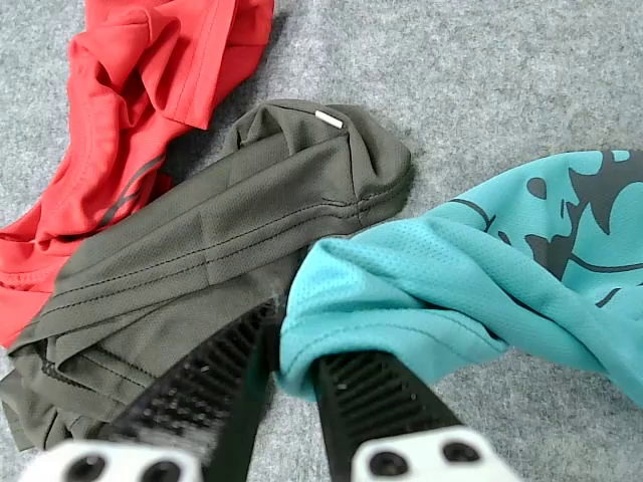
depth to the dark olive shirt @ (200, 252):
0.218 m
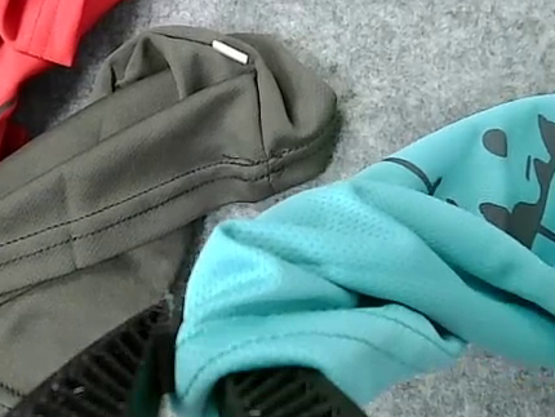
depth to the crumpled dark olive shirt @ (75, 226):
0.210 m
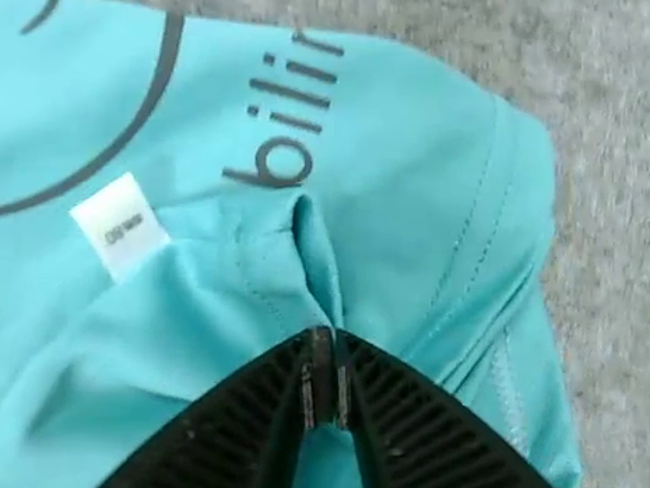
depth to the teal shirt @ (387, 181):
0.163 m
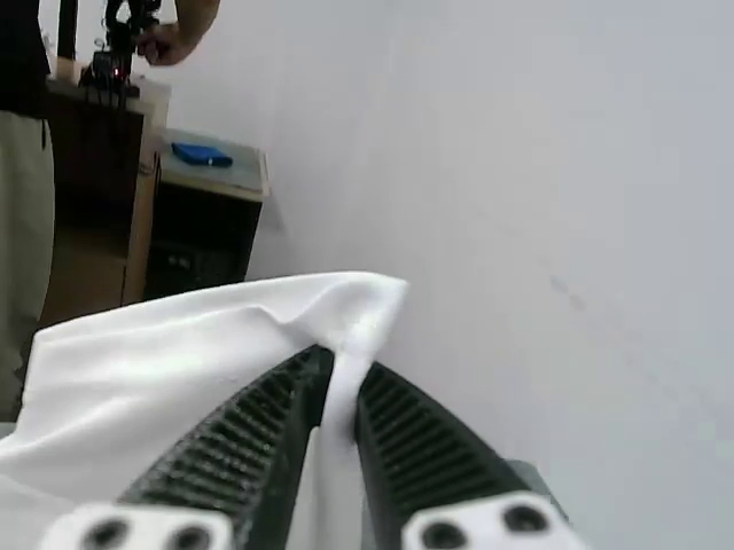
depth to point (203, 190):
1.313 m
